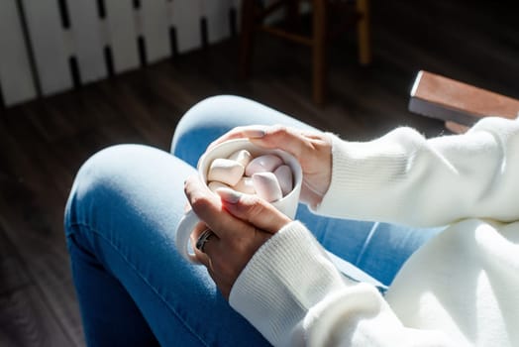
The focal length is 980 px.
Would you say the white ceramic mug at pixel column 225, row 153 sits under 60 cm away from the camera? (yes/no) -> no
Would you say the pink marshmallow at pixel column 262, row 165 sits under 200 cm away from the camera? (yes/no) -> yes
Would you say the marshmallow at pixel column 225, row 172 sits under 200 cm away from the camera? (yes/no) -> yes
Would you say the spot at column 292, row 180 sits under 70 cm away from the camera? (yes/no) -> no
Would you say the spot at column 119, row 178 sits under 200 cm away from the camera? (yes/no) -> yes
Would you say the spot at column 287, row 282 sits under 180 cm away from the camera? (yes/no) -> yes
